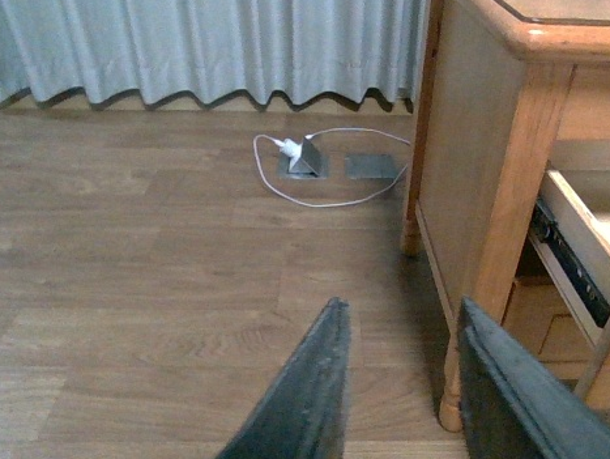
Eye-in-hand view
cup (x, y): No cup in view.
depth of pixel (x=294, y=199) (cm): 112
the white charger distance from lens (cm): 122
